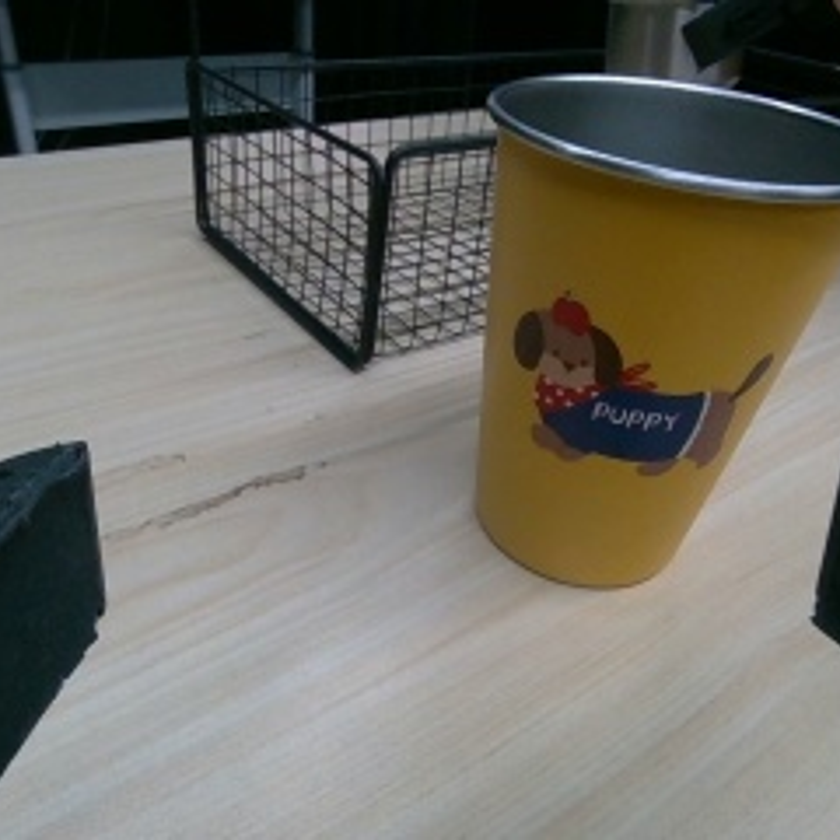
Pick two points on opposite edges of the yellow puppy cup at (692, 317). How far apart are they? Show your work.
Real size ≈ 11.3 cm
Endpoints: (686, 529), (699, 85)
Size in pixels = √((699 - 686)² + (529 - 85)²) = 444 px
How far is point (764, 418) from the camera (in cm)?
27.7
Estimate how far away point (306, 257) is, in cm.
35.8
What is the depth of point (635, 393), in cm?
15.9
